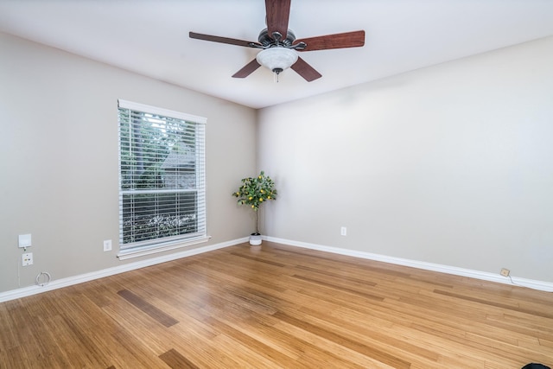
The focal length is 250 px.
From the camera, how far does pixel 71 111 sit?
281cm

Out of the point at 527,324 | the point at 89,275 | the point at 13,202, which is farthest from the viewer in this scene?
the point at 89,275

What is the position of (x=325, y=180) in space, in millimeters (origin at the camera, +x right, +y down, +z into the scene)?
(809, -72, 4141)

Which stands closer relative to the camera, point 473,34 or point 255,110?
point 473,34

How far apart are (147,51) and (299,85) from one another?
2016 millimetres

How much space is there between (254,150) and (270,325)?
3594 mm

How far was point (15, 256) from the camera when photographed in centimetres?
247

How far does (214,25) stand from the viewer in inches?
92.4

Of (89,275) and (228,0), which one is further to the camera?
(89,275)

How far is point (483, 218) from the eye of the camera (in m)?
2.88

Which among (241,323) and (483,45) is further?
(483,45)

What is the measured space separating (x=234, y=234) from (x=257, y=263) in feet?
4.07

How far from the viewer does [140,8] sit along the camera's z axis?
212 centimetres

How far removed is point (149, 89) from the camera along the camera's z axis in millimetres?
3469

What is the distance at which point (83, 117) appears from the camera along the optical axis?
2.90 meters

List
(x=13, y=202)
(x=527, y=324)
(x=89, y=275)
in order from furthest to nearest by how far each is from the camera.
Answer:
(x=89, y=275), (x=13, y=202), (x=527, y=324)

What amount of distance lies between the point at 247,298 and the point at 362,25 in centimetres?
284

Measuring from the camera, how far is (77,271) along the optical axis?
2846 mm

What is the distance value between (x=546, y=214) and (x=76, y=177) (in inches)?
201

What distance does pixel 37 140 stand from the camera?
2.61 meters

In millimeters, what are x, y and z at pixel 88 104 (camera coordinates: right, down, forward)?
(-2208, -944, 2936)

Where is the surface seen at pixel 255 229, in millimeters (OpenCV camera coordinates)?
(-428, 908, 5051)

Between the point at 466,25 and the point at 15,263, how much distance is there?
194 inches
